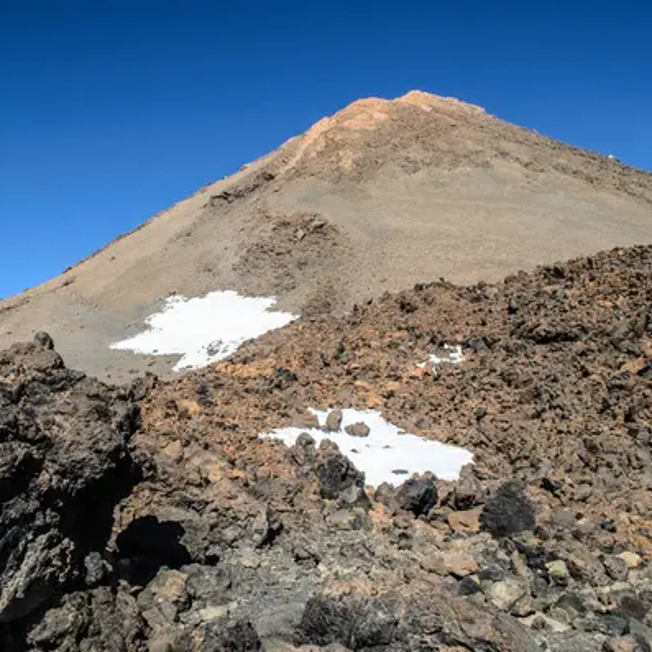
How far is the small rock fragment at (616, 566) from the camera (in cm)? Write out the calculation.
Opposite edges: (603, 568), (629, 568)
Actual size ≈ 27.3 cm
Apparent size = 629 − 603 = 26 px
Focal length ≈ 780 px
Distance = focal length × actual size ÷ apparent size = 780 × 27.3 ÷ 26 = 819.0 cm
